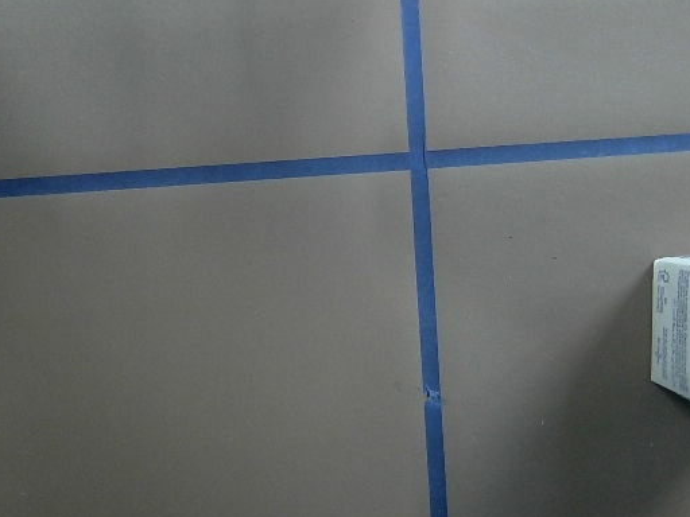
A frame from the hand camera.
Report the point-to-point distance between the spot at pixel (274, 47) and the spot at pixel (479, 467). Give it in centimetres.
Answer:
26.3
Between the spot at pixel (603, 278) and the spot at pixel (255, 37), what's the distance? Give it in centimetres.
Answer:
23.5
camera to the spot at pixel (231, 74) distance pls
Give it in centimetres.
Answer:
34.0
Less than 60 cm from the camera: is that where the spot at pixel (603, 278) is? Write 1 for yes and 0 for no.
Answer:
1
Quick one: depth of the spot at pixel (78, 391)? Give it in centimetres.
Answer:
35.0
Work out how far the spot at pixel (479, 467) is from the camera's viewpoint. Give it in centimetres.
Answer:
36.2
